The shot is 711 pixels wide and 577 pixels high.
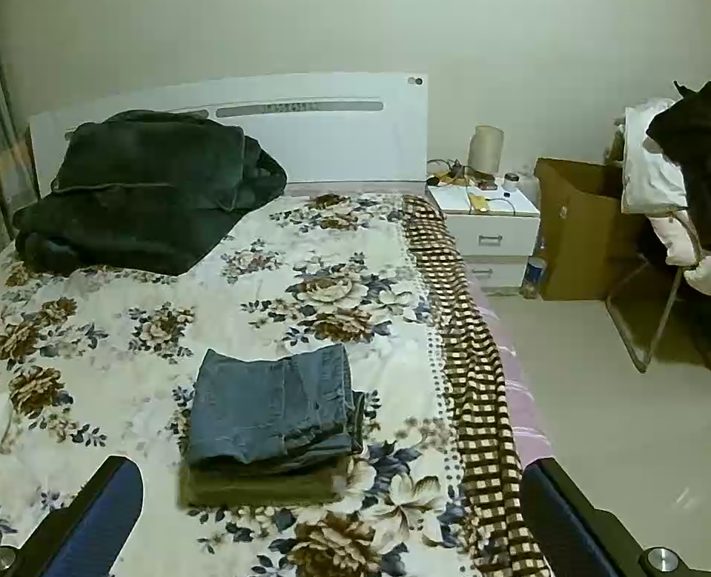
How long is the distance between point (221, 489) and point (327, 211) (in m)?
1.103

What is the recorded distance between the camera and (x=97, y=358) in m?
0.935

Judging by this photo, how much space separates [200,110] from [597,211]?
5.563 ft

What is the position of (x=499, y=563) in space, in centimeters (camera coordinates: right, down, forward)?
(23.9, 43.6, 60.0)

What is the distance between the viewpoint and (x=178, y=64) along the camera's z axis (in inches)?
61.59

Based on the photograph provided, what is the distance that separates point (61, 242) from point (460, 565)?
1375mm

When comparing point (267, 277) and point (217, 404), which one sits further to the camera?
point (267, 277)

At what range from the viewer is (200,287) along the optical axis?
3.898ft

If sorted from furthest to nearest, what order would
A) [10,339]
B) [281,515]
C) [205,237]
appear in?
[205,237] → [10,339] → [281,515]

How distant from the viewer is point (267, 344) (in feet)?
3.373

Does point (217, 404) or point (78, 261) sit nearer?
point (217, 404)

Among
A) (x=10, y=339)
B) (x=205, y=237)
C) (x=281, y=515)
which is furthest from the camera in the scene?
(x=205, y=237)

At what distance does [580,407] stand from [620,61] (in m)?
1.615

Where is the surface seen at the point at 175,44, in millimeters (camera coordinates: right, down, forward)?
(-703, -997, 1515)

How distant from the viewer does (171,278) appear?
121.0 cm

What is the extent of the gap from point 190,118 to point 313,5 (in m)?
0.659

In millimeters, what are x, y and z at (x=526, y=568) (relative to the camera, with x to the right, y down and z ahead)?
(280, 437, 577)

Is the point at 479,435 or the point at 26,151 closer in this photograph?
the point at 479,435

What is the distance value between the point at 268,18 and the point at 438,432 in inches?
62.58

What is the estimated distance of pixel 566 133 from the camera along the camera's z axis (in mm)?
1912

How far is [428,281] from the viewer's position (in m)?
1.254

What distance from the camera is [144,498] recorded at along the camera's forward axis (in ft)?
2.206

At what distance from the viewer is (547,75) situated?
1.741m
